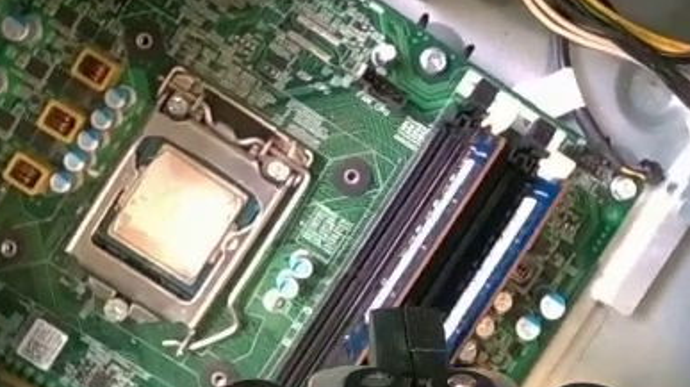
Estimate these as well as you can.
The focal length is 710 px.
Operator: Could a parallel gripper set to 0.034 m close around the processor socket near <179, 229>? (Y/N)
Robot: N
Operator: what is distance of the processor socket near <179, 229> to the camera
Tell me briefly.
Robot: Maybe 0.210 m.
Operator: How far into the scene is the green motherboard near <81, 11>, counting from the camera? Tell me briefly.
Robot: About 0.210 m.
